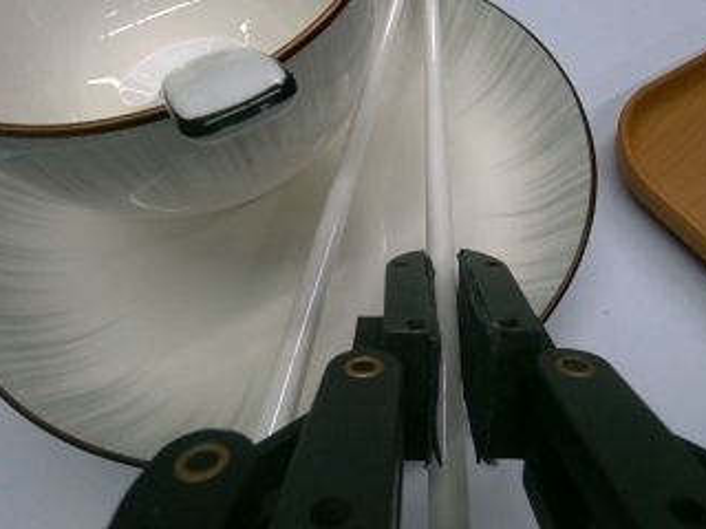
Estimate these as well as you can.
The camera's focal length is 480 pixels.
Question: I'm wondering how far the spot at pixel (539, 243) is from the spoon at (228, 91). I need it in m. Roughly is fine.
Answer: 0.09 m

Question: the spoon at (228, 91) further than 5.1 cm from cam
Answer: yes

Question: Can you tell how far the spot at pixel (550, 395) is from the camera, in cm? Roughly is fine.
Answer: 6 cm

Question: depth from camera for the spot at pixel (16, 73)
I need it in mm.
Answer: 135 mm

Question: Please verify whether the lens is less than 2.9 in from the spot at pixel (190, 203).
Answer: no

